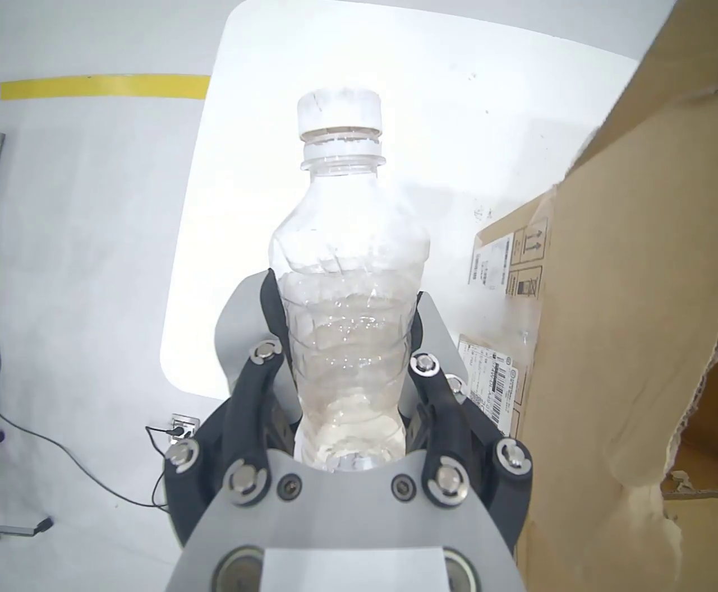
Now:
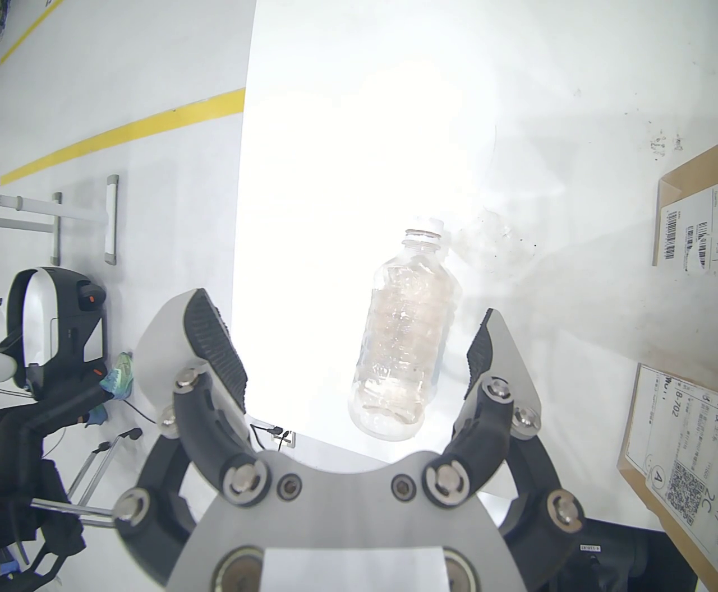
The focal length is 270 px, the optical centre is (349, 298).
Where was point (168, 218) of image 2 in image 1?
[64, 192]
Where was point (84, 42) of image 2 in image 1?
out of view
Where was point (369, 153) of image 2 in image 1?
[307, 185]
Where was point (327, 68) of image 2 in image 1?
[280, 111]
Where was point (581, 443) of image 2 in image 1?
hidden
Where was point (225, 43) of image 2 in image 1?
[161, 24]
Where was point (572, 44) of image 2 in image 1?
[442, 141]
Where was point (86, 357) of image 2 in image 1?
out of view
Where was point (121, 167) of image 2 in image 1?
[11, 126]
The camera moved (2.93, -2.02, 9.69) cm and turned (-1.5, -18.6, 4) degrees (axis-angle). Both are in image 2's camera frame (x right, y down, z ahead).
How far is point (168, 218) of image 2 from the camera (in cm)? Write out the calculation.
In image 1: (64, 192)
Lens distortion: too large to triangulate
Depth ≈ 122.6 cm
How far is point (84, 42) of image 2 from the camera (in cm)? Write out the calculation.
In image 1: out of view, so can't triangulate
Depth ≈ 150.8 cm
